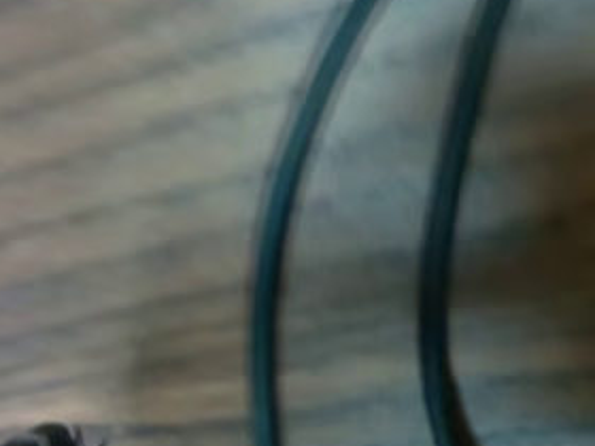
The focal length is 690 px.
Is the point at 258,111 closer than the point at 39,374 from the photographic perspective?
Yes

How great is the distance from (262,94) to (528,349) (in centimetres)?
5.4

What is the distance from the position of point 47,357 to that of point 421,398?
63mm

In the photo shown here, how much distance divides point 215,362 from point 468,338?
4.1 centimetres

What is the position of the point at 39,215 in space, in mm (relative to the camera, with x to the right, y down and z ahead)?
(-40, -1, 119)

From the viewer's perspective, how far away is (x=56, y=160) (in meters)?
0.116

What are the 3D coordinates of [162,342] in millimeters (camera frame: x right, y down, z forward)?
(-21, 19, 116)

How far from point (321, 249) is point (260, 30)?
0.108 ft

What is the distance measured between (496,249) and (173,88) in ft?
0.174

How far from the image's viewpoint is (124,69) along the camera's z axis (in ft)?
0.358

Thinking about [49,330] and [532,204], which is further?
[49,330]

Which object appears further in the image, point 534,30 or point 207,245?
point 207,245

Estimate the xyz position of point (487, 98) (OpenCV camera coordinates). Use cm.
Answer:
(2.6, -1.7, 9.2)

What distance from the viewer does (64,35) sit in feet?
0.364

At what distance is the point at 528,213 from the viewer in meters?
0.093

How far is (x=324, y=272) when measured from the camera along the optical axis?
0.105 meters

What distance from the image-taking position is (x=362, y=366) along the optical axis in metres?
0.106

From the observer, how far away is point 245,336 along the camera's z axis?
11.2cm

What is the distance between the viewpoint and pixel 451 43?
9.2cm

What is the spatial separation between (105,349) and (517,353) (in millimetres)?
66

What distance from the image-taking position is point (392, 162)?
0.098 metres
